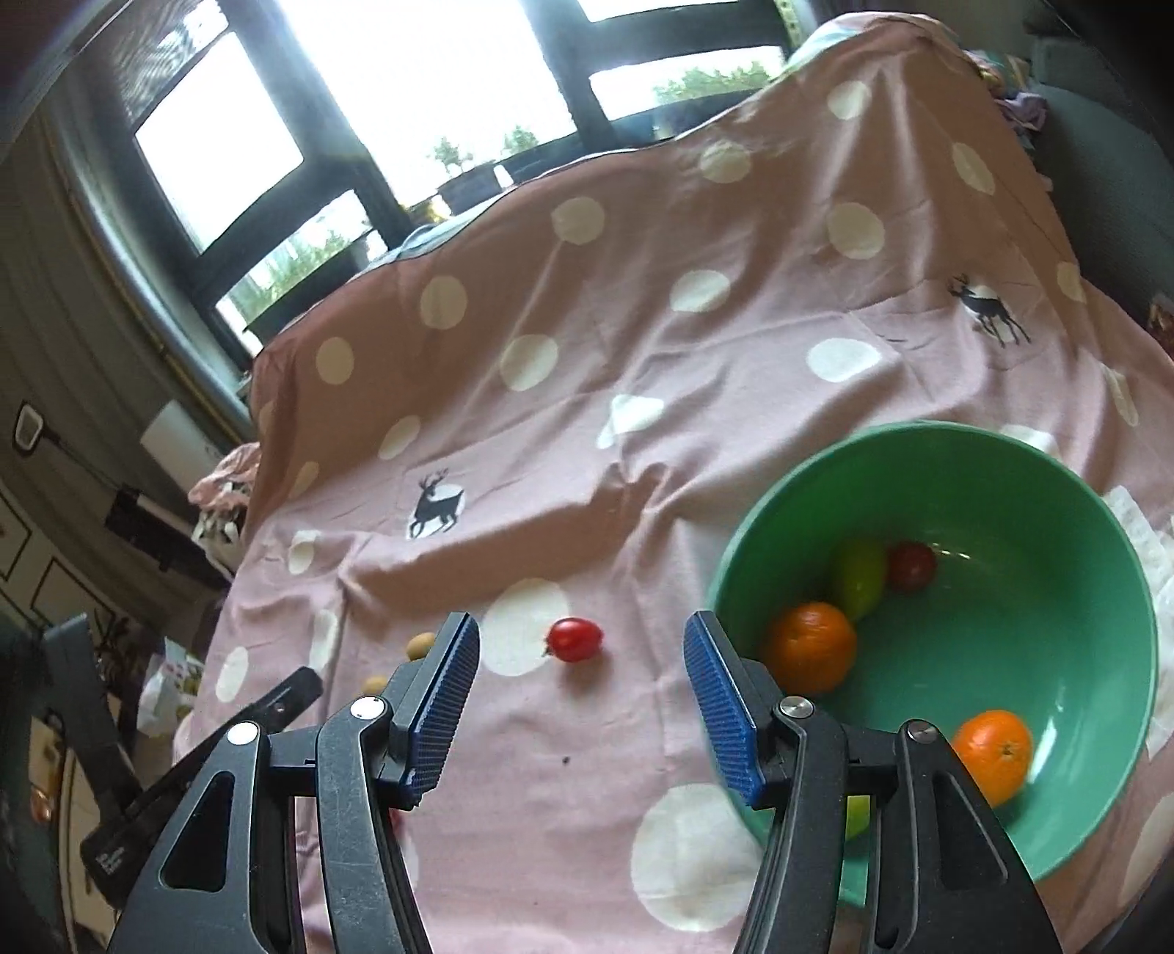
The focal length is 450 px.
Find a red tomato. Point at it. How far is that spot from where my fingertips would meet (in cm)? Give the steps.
Where the fingertips would meet: pixel (589, 628), depth ≈ 12.9 cm
Red tomato: pixel (572, 641), depth ≈ 23.7 cm
Forward = object depth - fingertip depth = 23.7 - 12.9 = 10.8 cm
Right of the fingertips ≈ -0.8 cm
Down from the fingertips ≈ 3.7 cm
Distance = √(forward² + right² + down²) = √(10.8² + (-0.8)² + 3.7²) = 11.4 cm
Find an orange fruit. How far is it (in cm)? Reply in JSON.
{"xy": [808, 650], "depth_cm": 16.4}
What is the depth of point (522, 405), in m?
0.442
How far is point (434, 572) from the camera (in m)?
0.316
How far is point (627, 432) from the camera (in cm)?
31.6
